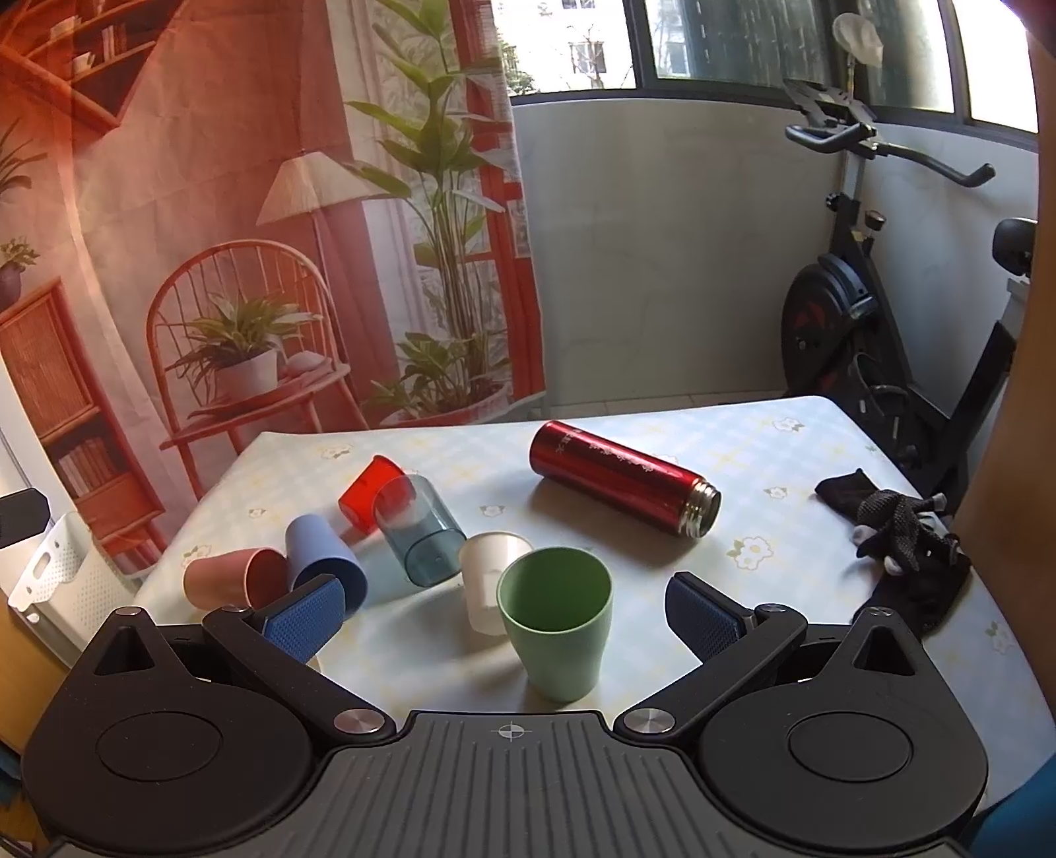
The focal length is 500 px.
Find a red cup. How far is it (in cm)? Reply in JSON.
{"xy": [370, 492], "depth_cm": 48.5}
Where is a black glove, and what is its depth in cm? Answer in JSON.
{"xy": [898, 528], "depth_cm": 34.1}
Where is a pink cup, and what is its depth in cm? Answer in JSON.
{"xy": [228, 578], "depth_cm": 38.1}
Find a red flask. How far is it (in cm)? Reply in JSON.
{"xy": [621, 476], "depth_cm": 45.4}
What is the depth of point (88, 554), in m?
0.812
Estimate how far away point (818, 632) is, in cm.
7.8
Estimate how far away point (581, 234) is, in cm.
131.6
